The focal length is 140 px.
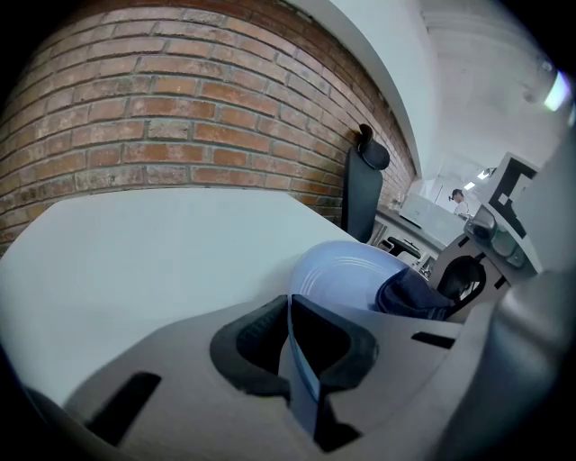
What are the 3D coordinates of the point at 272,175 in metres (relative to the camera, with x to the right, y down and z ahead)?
(-0.057, -0.199, 0.472)

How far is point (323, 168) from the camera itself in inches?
23.24

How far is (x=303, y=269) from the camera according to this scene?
14.8cm

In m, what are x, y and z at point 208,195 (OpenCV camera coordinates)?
(-0.213, -0.091, 0.328)

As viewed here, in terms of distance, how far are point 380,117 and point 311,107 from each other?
23.33 inches

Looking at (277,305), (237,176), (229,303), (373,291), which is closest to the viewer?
(277,305)

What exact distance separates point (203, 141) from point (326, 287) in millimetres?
441

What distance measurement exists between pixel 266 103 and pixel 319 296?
50.6cm

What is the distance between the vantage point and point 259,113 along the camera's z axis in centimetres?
33.3

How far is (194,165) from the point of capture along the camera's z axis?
0.318m

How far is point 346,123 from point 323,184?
0.320 metres

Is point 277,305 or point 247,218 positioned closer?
point 277,305

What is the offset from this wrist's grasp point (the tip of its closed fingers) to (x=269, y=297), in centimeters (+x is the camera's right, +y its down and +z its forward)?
(-2.9, 2.3, 3.4)

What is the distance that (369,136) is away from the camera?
18.33 inches

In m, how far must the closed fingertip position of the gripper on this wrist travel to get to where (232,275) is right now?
0.087

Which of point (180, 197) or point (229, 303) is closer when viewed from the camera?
point (229, 303)

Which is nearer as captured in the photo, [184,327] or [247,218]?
[184,327]

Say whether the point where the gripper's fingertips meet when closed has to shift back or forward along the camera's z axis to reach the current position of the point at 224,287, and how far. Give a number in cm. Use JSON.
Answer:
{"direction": "forward", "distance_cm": 2.7}

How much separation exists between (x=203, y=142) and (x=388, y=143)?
1198 mm

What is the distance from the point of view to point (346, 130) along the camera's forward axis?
0.536 m

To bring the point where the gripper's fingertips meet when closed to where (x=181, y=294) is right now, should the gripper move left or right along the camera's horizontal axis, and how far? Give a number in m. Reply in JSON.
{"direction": "left", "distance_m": 0.117}

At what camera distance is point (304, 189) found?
0.595 meters

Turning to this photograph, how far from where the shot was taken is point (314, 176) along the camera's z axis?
0.586 m

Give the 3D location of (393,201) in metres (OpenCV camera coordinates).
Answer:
(1.321, -0.359, 1.434)

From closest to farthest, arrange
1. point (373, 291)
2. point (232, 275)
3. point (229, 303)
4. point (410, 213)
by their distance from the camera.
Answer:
point (229, 303), point (232, 275), point (373, 291), point (410, 213)

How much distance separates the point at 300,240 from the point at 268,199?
210 mm

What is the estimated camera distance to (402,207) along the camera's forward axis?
102.2cm
